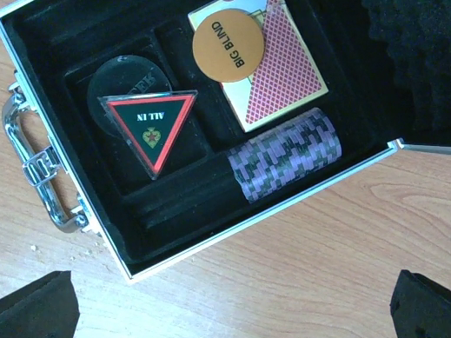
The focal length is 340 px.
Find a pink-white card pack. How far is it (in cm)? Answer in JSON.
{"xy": [288, 79], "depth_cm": 23.4}
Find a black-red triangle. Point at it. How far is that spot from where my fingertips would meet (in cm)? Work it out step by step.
Where the fingertips would meet: at (235, 290), depth ≈ 9.5 cm
Black-red triangle: at (150, 122), depth ≈ 24.1 cm
Ahead = object depth - fingertip depth = 24.1 - 9.5 = 14.6 cm
Right of the fingertips ≈ -5.8 cm
Down from the fingertips ≈ -6.7 cm
Total distance = √(ahead² + right² + down²) = √(14.6² + (-5.8)² + (-6.7)²) = 17.1 cm
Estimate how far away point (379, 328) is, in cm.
26.6
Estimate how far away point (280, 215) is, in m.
0.263
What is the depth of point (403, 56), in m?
0.194
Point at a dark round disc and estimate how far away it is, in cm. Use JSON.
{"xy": [123, 75], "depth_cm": 24.6}
